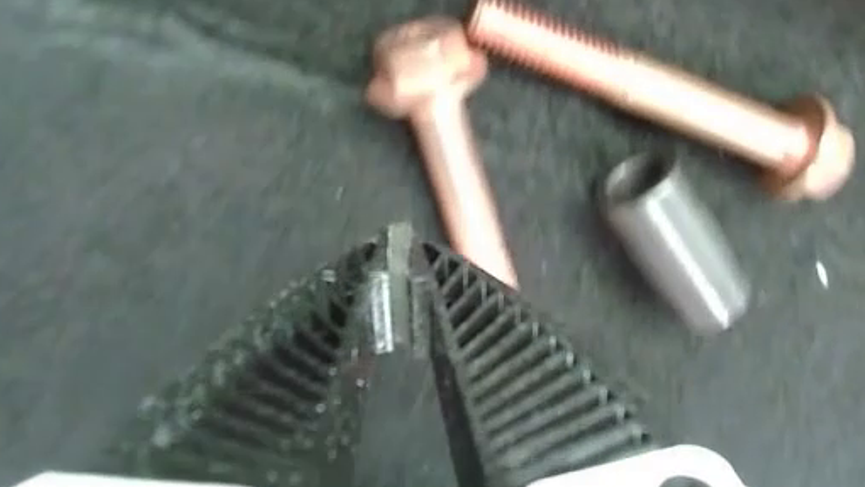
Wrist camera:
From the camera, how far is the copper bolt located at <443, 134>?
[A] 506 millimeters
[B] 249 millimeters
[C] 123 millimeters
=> [C] 123 millimeters
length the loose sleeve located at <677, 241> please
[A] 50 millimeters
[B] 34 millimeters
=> [B] 34 millimeters
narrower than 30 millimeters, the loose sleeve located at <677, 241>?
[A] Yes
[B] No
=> [A] Yes
